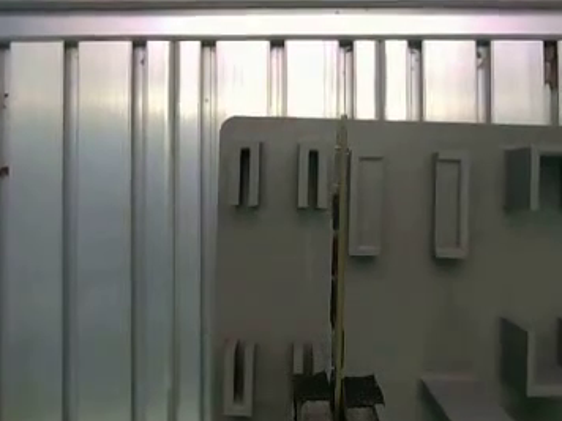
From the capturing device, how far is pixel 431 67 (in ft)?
1.159

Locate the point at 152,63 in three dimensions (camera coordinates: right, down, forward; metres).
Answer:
(-0.074, -0.085, 0.357)

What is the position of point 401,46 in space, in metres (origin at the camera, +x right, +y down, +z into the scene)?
(0.070, -0.095, 0.354)

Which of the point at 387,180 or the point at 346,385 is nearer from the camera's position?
the point at 346,385

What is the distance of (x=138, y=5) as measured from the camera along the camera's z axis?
357 mm

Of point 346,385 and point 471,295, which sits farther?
point 471,295

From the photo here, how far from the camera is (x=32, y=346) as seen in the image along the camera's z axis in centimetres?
36.6

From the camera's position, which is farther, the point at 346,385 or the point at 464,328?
the point at 464,328

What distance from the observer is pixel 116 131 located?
1.179 ft

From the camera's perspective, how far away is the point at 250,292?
354mm

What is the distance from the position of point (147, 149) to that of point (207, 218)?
0.173ft

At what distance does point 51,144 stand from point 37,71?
4.3cm

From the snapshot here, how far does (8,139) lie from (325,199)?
188 mm

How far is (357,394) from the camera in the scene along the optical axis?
0.150 metres

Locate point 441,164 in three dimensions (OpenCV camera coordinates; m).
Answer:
(0.088, -0.025, 0.341)

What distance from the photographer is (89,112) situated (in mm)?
359

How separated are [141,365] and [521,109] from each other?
0.263m

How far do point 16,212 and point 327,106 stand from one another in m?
0.189

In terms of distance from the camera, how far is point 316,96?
35.6 centimetres

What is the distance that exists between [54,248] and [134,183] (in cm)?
5.9

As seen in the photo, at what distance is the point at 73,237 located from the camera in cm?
36.3
